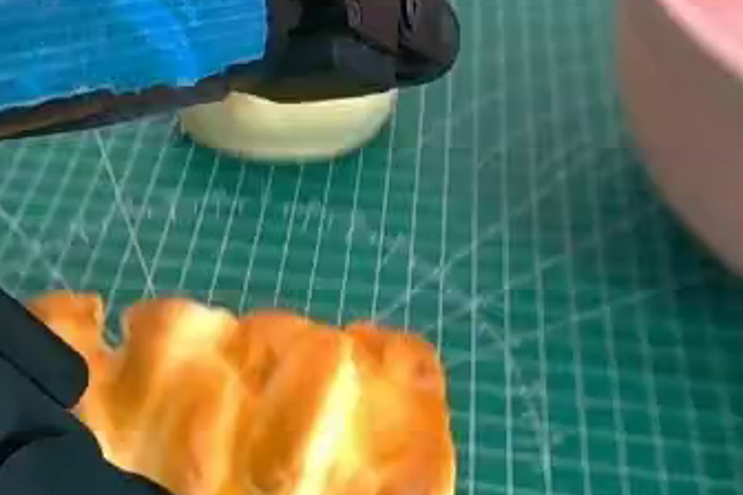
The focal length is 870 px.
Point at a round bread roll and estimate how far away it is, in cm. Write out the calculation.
Position in the image: (253, 129)
Endpoints: (182, 127), (381, 127)
Size in pixels = 381 - 182 = 199 px
Real size ≈ 7.0 cm
Depth = focal length × real size / size in pixels = 870 × 7.0 / 199 = 30.6 cm
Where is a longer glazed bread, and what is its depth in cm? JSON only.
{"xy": [297, 429], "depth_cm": 18.9}
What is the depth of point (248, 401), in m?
0.197
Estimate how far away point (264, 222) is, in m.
0.283
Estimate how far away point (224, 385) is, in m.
0.198
